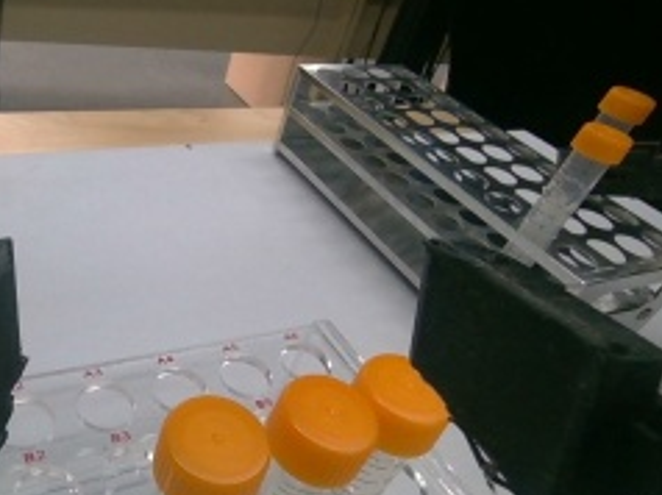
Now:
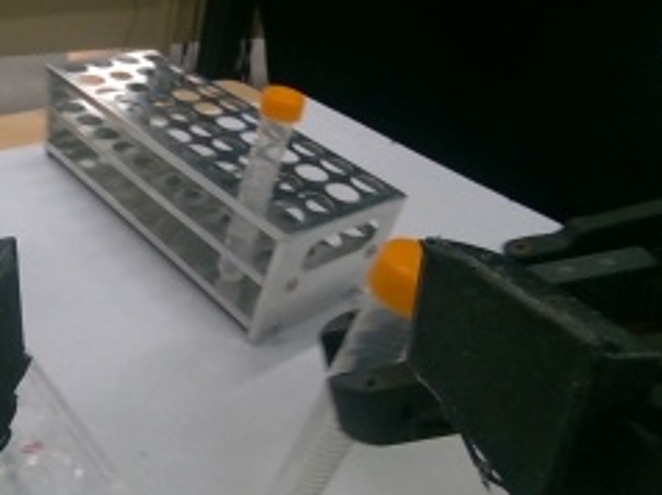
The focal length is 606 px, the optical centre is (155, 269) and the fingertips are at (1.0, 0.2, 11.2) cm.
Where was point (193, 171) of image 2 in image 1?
[466, 195]
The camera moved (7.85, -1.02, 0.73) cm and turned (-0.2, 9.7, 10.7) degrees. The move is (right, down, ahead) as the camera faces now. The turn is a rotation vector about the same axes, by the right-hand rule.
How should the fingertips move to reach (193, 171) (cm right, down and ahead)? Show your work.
Same point in image 1: (466, 195)
Lens distortion: small
Corrected for the turn = (466, 195) rotated by (0.2, -9.7, -10.7) degrees = (329, 154)
Disparity in x = 329 − 193 = 136 px
Pixels from centre = 329 − 155 = 174 px
Depth = (focal length × move right − pixels from centre × move ahead) ÷ disparity = (606 × 7.85 − 174 × 0.73) ÷ 136 = (4757.1 − 127.02) ÷ 136 = 4630.08 ÷ 136 = 34.0 cm
Right of the camera = (x − centre x) × depth ÷ focal length = (193 − 155) × 34.0 ÷ 606 = 2.1 cm
Down from the camera = (y − centre y) × depth ÷ focal length = (171 − 269) × 34.0 ÷ 606 = -5.5 cm
Offset = (right, down, depth) − fingertips = (2.1, -5.5, 34.0) − (1.0, 0.2, 11.2) = (1.1, -5.7, 22.8) cm
Between the fingers? no
